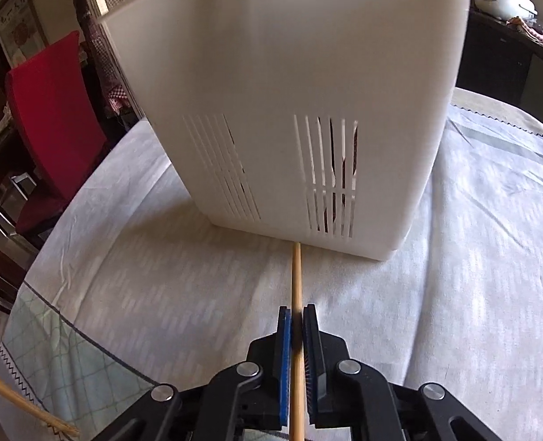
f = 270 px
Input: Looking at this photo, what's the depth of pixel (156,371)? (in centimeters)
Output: 13.7 centimeters
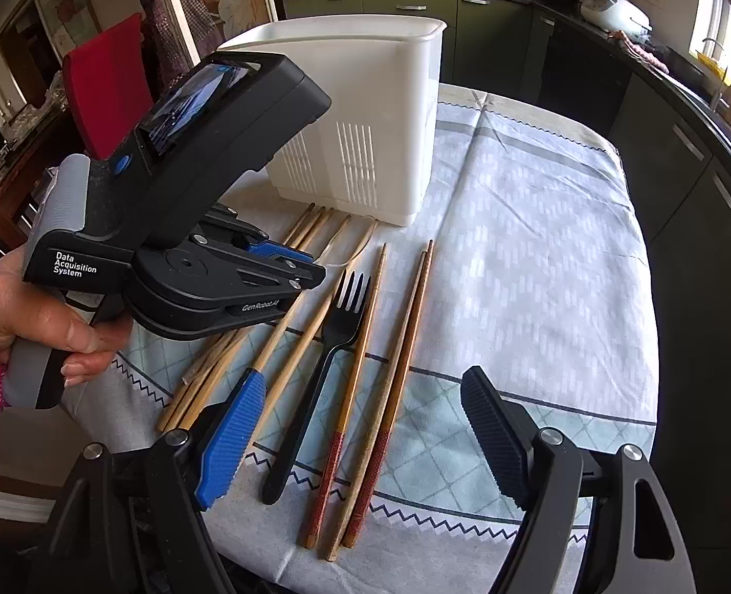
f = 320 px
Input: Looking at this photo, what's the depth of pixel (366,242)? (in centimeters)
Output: 24.8 centimeters
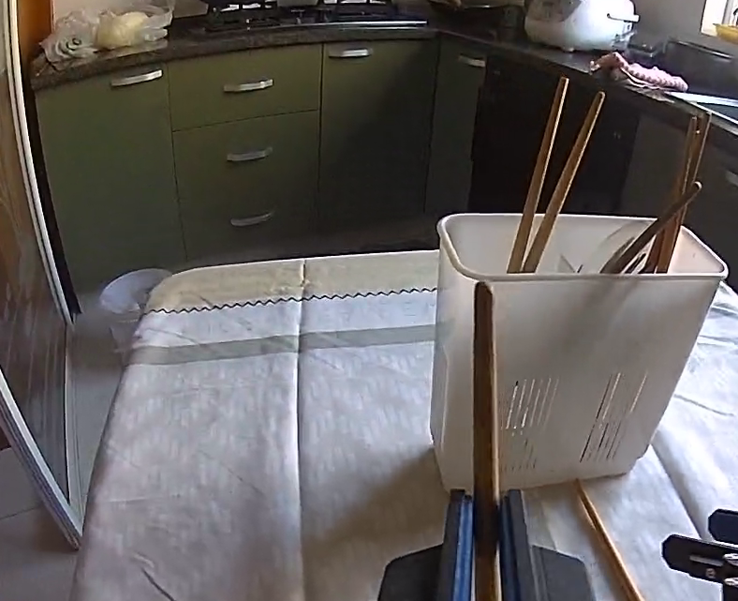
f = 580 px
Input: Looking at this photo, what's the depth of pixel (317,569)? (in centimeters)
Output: 29.1 centimeters
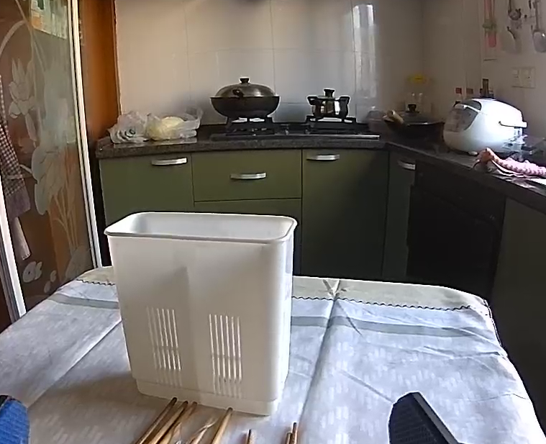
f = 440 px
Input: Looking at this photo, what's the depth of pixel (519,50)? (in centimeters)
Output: 163.1 centimeters
